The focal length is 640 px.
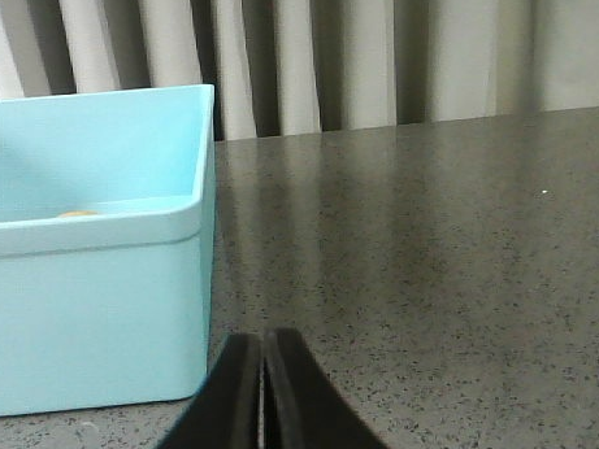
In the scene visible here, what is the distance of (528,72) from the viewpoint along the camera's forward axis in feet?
2.58

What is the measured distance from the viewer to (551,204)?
1.701 ft

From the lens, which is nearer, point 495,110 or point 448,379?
point 448,379

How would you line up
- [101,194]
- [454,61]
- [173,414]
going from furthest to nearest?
[454,61], [101,194], [173,414]

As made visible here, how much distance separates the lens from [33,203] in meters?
0.57

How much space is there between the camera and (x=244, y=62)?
0.73 meters

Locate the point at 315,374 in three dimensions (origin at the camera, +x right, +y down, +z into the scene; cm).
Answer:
(0.2, 2.3, 9.7)

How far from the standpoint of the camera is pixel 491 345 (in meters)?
0.34

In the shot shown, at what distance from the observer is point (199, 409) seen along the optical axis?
0.09 metres

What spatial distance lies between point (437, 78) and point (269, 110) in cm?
20.4

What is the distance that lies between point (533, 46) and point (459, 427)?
61.2 centimetres

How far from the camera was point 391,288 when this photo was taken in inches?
15.99

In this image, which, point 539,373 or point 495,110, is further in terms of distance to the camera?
point 495,110

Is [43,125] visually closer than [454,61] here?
Yes

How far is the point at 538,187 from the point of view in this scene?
556 mm

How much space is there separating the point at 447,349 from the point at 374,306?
5.8 centimetres

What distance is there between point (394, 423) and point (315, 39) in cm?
54.4

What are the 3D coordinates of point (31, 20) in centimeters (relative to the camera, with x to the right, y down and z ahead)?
(-30.4, -23.2, 71.3)

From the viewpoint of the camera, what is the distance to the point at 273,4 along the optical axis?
28.48 inches

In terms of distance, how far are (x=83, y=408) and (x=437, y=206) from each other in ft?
1.07

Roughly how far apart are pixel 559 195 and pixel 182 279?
371 millimetres

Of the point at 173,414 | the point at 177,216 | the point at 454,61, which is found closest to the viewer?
the point at 177,216

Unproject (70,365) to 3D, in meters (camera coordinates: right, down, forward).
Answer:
(-0.106, 0.065, 0.293)
